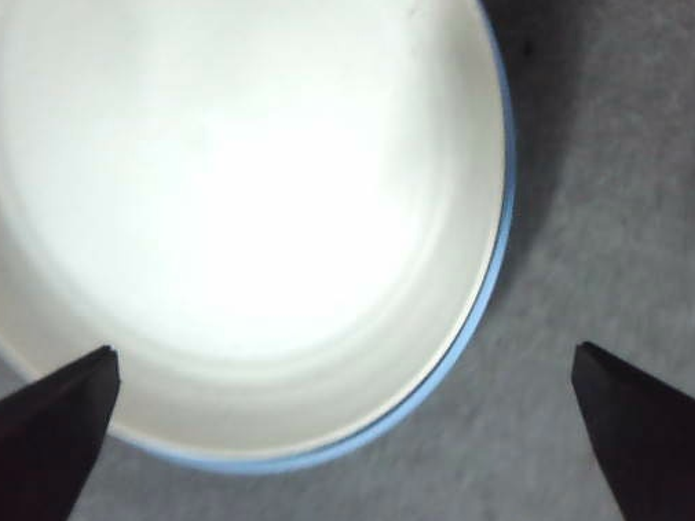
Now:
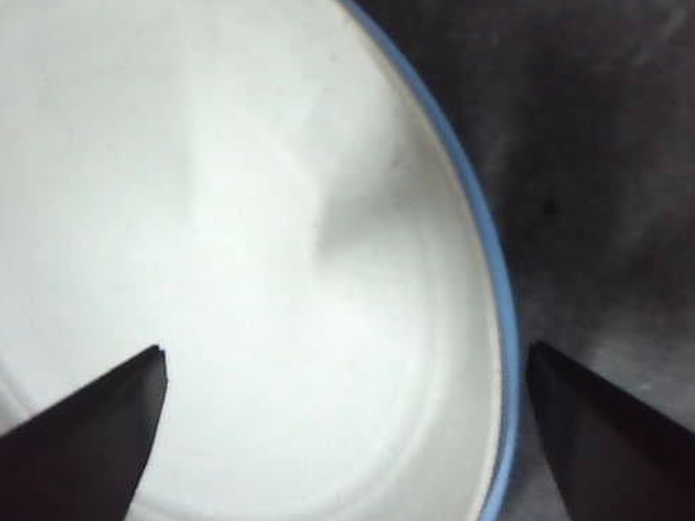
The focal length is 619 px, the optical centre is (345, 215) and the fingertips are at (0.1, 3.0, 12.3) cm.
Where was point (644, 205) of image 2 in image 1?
[596, 36]
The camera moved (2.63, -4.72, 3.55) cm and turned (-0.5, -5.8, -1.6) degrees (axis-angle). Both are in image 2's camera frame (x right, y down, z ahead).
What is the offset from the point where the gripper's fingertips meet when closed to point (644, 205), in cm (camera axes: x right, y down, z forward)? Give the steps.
Match in image 1: (596, 36)
Lens distortion: small
Without the rotation = (596, 36) rotated by (0.5, 5.8, 1.6) degrees = (678, 30)
Disparity in y = 30 − 205 = -175 px
Pixels from centre = 30 − 215 = -185 px
Depth = (focal length × move down − pixels from centre × move ahead) ÷ disparity = (619 × (-4.72) − (-185) × 3.55) ÷ (-175) = (-2921.68 − (-656.75)) ÷ (-175) = -2264.93 ÷ (-175) = 12.9 cm
Right of the camera = (x − centre x) × depth ÷ focal length = (644 − 345) × 12.9 ÷ 619 = 6.2 cm
Down from the camera = (y − centre y) × depth ÷ focal length = (205 − 215) × 12.9 ÷ 619 = -0.2 cm
From the fingertips = (right, down, depth) − fingertips = (6.2, -0.2, 12.9) − (0.1, 3.0, 12.3) = (6.1, -3.2, 0.6) cm
If I closed now, would that point be between the fingertips? no
